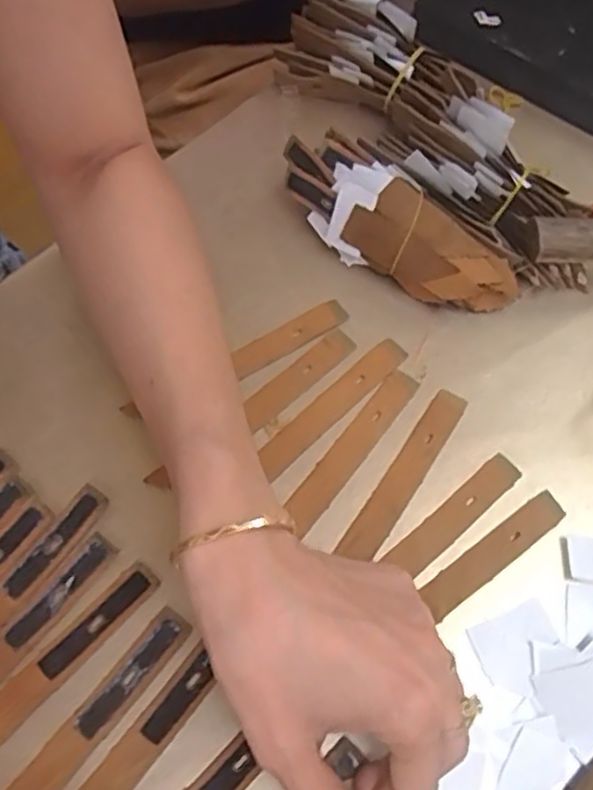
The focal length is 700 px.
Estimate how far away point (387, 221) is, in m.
0.372
